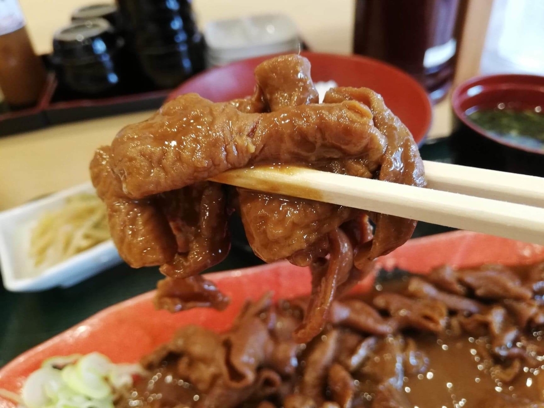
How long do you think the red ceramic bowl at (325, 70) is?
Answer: 0.121 meters.
